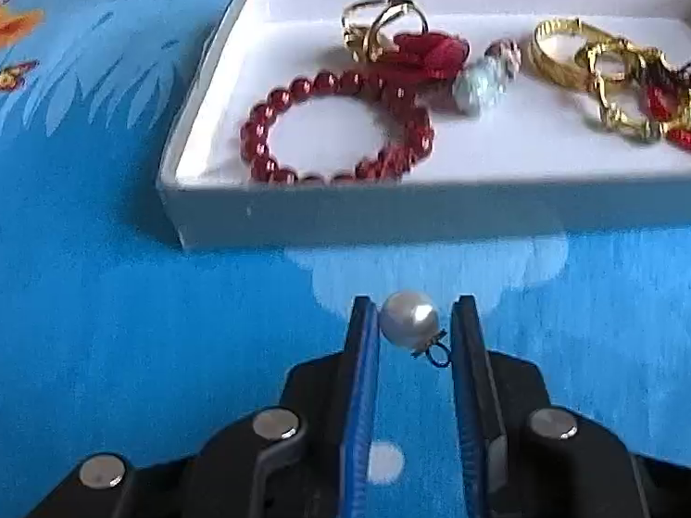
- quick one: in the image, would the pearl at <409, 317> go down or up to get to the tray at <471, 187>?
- Up
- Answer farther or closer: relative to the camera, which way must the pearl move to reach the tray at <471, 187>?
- Farther
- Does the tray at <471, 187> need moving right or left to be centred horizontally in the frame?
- Left
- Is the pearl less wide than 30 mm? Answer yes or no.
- Yes
